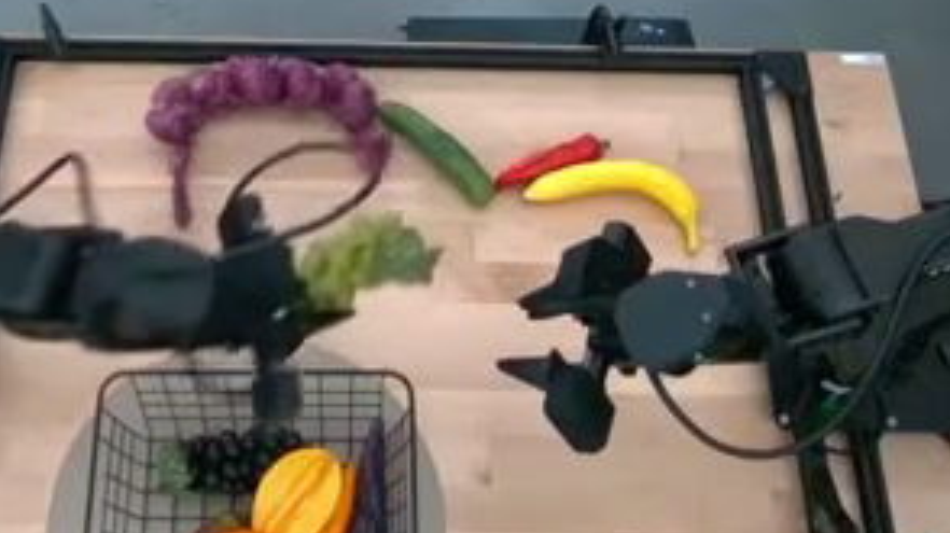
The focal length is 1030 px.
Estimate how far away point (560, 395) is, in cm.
73.2
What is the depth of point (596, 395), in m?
0.741
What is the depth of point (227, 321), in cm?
75.1
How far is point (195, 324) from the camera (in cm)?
74.9
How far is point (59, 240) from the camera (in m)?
0.723
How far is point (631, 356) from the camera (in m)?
0.754
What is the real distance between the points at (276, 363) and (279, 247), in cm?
8.6
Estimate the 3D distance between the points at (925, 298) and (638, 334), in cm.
35.1
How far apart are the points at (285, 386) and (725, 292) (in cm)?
30.9
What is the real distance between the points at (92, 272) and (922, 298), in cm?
67.4
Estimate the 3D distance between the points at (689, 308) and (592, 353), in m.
0.141
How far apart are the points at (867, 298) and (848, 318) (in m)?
0.017
